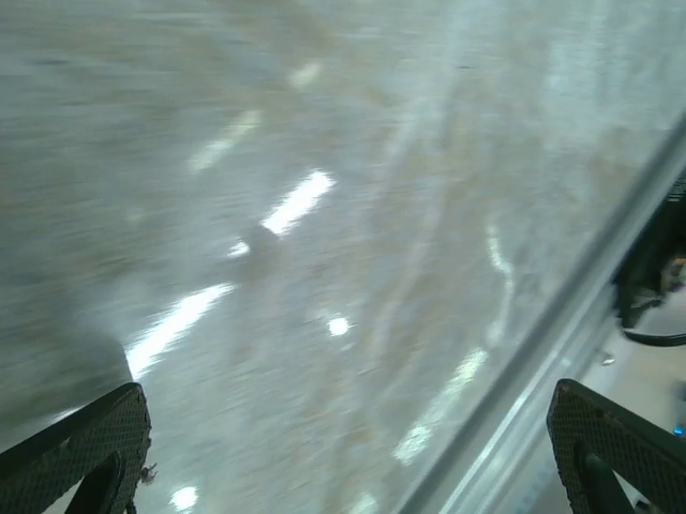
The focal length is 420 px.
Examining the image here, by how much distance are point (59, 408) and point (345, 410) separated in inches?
3.64

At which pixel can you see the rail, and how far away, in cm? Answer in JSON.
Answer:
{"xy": [536, 407], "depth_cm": 25.2}

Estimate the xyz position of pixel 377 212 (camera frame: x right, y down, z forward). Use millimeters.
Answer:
(12, -16, 136)

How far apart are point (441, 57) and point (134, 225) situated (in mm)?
104

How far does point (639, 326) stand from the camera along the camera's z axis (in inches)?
13.01

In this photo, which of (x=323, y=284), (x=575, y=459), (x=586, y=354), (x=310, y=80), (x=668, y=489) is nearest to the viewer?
(x=668, y=489)

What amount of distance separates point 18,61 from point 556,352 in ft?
0.88

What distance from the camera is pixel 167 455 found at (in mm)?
115

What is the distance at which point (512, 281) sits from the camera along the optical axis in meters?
0.20

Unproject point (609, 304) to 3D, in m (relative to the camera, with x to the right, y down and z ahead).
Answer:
(0.186, 0.030, 0.289)

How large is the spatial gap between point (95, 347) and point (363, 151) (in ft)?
0.29

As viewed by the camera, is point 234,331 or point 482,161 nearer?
point 234,331

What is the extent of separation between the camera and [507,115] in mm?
162

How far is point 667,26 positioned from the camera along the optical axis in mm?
224

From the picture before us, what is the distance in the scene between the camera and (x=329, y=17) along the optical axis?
106 mm

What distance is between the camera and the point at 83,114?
8.1 centimetres

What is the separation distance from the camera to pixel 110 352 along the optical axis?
0.10 meters

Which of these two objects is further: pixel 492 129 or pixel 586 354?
pixel 586 354
